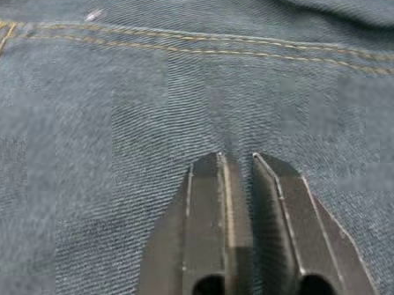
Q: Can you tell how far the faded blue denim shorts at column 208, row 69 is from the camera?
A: 11.9 centimetres or so.
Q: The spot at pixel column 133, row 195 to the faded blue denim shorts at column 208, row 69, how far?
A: Approximately 5.0 centimetres.
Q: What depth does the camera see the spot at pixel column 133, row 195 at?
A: It's roughly 9.7 centimetres from the lens.
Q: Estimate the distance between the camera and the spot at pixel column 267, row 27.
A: Close to 12.5 centimetres.
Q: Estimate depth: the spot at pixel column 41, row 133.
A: I'd say 10.9 centimetres.
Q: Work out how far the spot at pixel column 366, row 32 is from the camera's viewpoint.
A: Looks like 11.8 centimetres.
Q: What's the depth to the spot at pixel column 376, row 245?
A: About 8.4 centimetres from the camera.
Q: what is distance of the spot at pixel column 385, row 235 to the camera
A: 8.5 centimetres.
